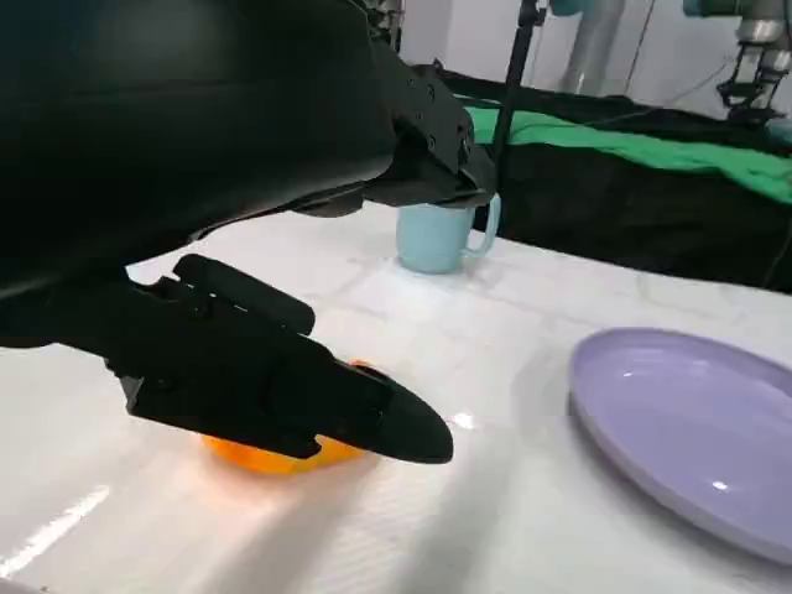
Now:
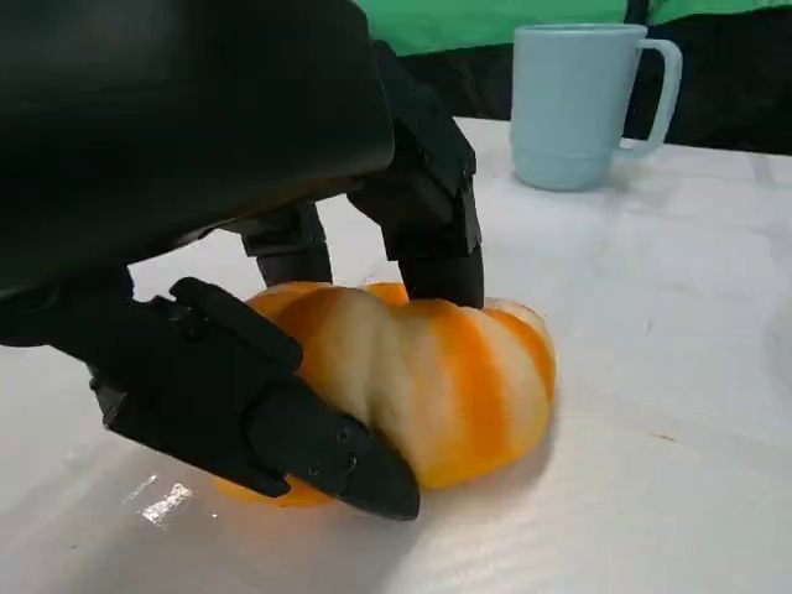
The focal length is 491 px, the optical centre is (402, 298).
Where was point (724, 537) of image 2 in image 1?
[464, 466]
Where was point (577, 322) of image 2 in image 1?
[419, 365]
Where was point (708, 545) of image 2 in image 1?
[456, 469]
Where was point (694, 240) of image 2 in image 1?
[500, 316]
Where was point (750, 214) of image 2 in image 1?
[539, 300]
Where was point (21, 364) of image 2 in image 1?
[63, 379]
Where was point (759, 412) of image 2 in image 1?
[499, 414]
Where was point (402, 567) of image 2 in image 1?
[315, 480]
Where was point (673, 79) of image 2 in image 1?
[497, 211]
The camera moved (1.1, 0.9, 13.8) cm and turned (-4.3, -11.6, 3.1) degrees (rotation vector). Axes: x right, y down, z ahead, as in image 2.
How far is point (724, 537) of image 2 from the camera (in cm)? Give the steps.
Match in image 1: (464, 466)
Lens distortion: small
Corrected for the turn = (464, 466) rotated by (4.3, 11.6, -3.1) degrees = (575, 426)
Shift in x = 575 - 724 = -149 px
Pixels from centre = 575 - 402 = 173 px
Depth = (focal length * move right - pixels from centre * move ahead) / shift = (491 * 1.1 - 173 * 13.8) / (-149) = (540.1 - 2387.4) / (-149) = -1847.3 / (-149) = 12.4 cm
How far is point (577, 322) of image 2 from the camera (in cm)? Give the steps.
Match in image 1: (419, 365)
Lens distortion: small
Corrected for the turn = (419, 365) rotated by (4.3, 11.6, -3.1) degrees = (523, 325)
Shift in x = 523 - 577 = -54 px
Pixels from centre = 523 - 402 = 121 px
Depth = (focal length * move right - pixels from centre * move ahead) / shift = (491 * 1.1 - 121 * 13.8) / (-54) = (540.1 - 1669.8) / (-54) = -1129.7 / (-54) = 20.9 cm
